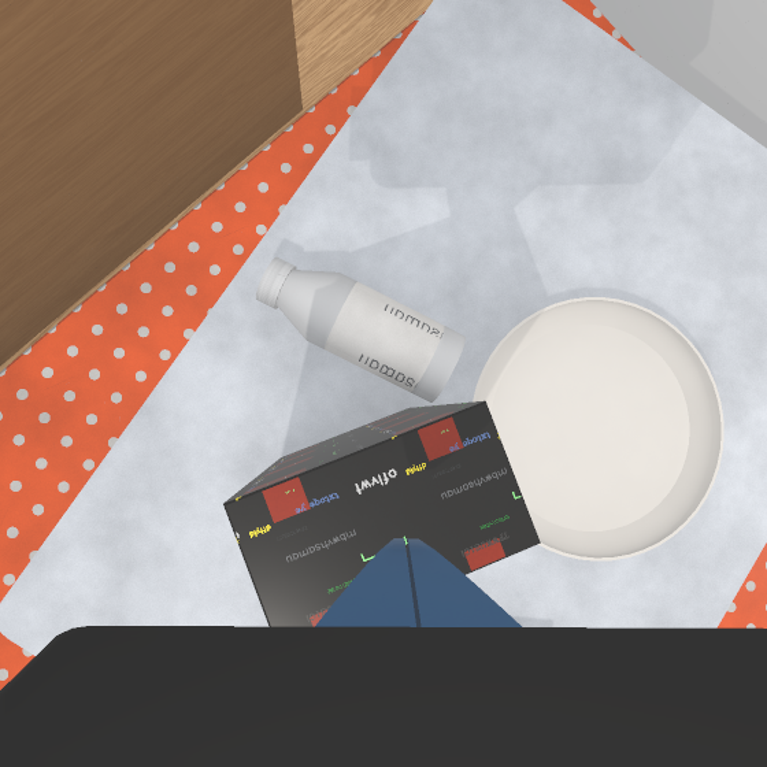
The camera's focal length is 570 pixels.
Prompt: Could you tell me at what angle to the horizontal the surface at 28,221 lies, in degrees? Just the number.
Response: 90

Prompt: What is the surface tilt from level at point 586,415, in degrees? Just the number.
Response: 0

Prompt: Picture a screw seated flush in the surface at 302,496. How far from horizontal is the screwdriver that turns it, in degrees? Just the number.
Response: 90

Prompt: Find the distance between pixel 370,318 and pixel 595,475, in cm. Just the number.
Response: 19.2

